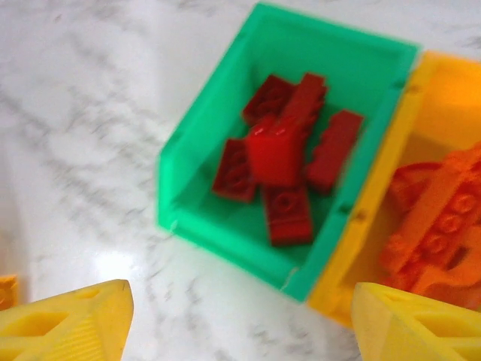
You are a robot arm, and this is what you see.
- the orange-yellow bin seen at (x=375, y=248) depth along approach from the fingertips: 114 millimetres
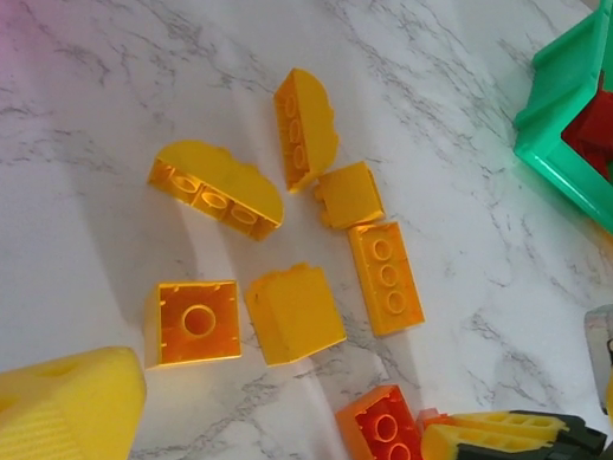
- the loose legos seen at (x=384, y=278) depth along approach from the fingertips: 158 millimetres
